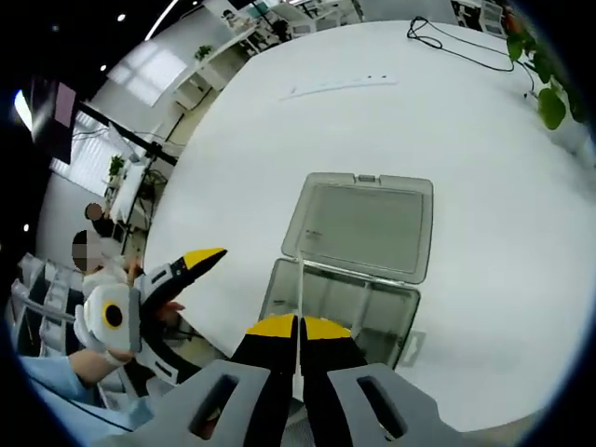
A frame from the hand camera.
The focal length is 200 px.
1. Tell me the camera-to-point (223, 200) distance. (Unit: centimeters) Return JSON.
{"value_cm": 38.6}
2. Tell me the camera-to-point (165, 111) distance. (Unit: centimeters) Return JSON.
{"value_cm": 315.4}
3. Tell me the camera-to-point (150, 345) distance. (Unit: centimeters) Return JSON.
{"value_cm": 13.7}
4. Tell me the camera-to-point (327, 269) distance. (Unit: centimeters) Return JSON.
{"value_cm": 21.0}
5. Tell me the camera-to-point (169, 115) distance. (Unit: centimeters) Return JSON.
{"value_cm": 328.9}
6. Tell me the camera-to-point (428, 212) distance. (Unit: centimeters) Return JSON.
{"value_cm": 17.4}
